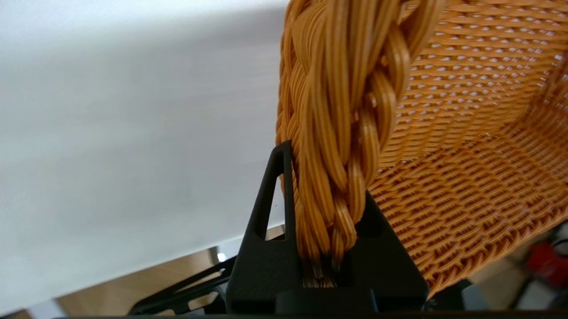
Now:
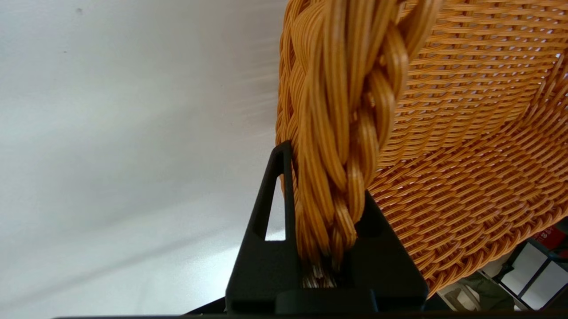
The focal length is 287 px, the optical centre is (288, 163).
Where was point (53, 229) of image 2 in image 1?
[128, 116]
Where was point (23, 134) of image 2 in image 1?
[130, 16]
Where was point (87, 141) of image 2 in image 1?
[174, 34]
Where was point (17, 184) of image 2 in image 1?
[113, 63]
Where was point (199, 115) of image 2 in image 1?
[261, 30]
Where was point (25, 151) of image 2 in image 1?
[127, 33]
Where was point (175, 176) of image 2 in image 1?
[234, 85]
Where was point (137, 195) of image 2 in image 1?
[201, 97]
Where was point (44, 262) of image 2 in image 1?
[112, 151]
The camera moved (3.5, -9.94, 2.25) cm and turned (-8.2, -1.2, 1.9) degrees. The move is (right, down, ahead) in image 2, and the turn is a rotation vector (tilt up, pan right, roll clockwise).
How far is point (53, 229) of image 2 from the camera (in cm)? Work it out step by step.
Match in image 1: (128, 116)
Lens distortion: small
With the camera's turn undone = (128, 116) rotated by (8.2, 1.2, -1.9) degrees = (128, 79)
Parallax in y = 79 - 229 = -150 px
Pixels from centre = 79 - 163 = -84 px
Depth = (focal length × move down - pixels from centre × move ahead) / parallax = (287 × (-9.94) - (-84) × 2.25) / (-150) = (-2852.78 - (-189)) / (-150) = -2663.78 / (-150) = 17.8 cm
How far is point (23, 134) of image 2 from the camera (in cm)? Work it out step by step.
Match in image 1: (130, 16)
Lens distortion: small
With the camera's turn undone = (130, 16) rotated by (8.2, 1.2, -1.9) degrees = (118, -32)
Parallax in y = -32 - 134 = -166 px
Pixels from centre = -32 - 163 = -195 px
Depth = (focal length × move down - pixels from centre × move ahead) / parallax = (287 × (-9.94) - (-195) × 2.25) / (-166) = (-2852.78 - (-438.75)) / (-166) = -2414.03 / (-166) = 14.5 cm
